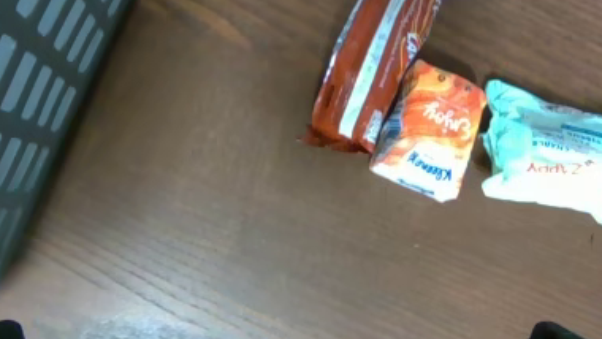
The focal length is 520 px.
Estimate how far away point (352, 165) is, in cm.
33.8
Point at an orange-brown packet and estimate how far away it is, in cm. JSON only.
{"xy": [385, 32], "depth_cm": 31.1}
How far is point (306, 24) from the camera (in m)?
0.346
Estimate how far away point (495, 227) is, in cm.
33.6
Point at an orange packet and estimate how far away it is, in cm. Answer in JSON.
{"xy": [431, 124], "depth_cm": 30.5}
